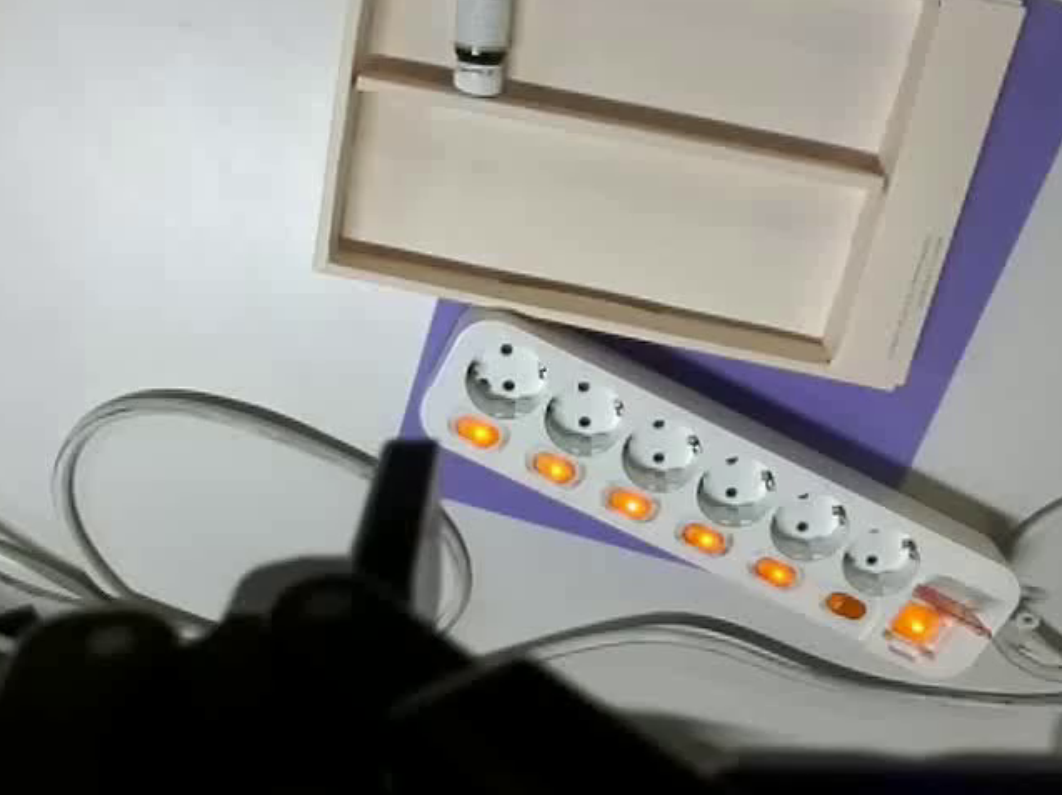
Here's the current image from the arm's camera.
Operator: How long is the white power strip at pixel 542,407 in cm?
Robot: It's 31.3 centimetres long.
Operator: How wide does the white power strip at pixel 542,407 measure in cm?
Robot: Best guess: 7.9 centimetres.
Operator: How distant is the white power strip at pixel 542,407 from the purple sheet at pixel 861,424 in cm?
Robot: About 16.7 centimetres, straight-line.
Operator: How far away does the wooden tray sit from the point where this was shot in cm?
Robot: 56.7 centimetres from the camera.
